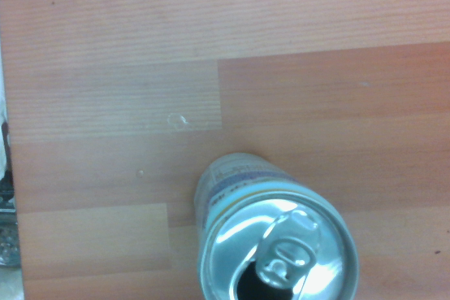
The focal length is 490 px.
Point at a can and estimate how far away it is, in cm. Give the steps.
Location: (277, 263)
Edges: (199, 253), (355, 245)
Apparent size = √((355 - 199)² + (253 - 245)²) = 156 px
Physical size ≈ 5.3 cm
Depth = focal length × physical size / apparent size = 490 × 5.3 / 156 = 16.6 cm
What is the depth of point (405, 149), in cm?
30.8
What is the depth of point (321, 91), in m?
0.31
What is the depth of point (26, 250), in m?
0.31
